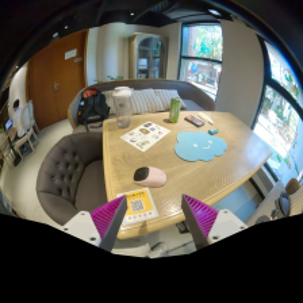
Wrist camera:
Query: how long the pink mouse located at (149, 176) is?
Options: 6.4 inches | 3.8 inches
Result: 3.8 inches
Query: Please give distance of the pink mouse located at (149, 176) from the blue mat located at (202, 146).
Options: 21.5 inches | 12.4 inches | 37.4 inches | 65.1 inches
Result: 12.4 inches
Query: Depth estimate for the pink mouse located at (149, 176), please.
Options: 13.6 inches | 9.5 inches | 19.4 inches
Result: 13.6 inches
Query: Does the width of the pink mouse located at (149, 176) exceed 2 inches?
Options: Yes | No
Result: Yes
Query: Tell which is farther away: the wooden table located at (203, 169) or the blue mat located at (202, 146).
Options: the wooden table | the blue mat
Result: the blue mat
